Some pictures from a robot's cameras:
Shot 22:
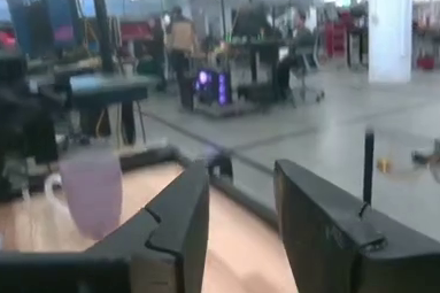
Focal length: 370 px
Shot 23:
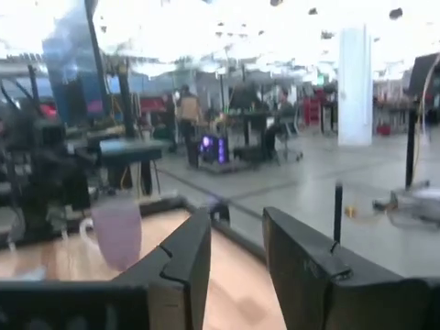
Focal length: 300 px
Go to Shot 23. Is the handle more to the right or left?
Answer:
Left.
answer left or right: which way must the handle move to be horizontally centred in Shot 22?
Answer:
Right.
